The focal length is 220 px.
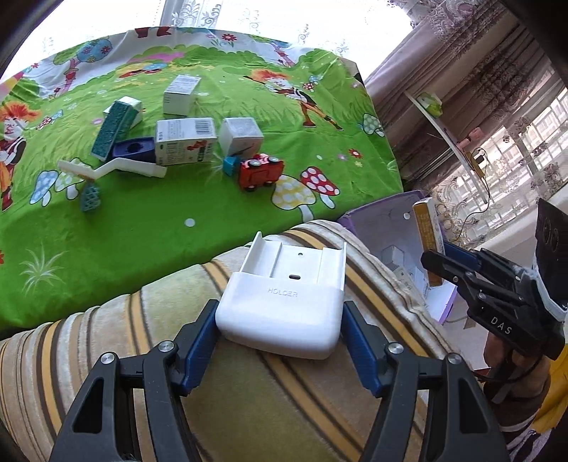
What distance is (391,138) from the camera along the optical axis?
1.295 meters

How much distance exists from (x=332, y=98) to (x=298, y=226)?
398 millimetres

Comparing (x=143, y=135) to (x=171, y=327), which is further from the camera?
(x=143, y=135)

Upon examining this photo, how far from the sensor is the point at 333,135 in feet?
1.247

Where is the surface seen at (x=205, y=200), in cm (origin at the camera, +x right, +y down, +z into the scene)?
(-7.9, -4.9, 22.1)

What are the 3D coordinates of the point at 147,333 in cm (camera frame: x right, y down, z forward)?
(-7.8, 5.2, 10.5)

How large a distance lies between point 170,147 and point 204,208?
0.078 metres

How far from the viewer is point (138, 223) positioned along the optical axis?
0.183m

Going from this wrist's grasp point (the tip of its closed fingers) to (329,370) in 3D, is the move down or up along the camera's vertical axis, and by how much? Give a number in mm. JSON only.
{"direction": "down", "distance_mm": 34}

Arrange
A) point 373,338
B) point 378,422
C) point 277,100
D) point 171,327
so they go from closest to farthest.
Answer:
point 378,422
point 373,338
point 171,327
point 277,100

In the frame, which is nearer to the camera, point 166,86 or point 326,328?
point 326,328

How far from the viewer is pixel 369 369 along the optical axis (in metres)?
0.070

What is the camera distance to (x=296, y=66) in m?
0.466

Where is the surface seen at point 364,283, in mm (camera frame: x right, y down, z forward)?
(64, 29, 156)

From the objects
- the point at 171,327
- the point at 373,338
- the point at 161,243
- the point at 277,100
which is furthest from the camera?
the point at 277,100

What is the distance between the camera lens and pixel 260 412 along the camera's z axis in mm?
83

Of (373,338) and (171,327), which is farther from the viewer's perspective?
(171,327)

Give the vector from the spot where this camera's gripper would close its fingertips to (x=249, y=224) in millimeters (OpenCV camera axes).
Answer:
(-33, -58, 100)

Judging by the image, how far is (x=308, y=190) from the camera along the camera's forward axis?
287 mm

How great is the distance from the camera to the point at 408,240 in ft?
1.622

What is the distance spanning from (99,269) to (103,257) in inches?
0.46

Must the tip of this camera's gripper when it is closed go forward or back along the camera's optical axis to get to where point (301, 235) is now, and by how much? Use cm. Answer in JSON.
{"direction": "forward", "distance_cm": 7.0}

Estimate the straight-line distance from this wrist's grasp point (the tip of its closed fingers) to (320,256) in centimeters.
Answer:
3.8

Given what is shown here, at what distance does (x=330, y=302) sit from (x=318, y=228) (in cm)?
12.2

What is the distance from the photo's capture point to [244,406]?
84 millimetres

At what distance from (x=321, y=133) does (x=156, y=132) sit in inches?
11.42

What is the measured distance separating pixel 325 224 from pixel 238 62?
19.56 inches
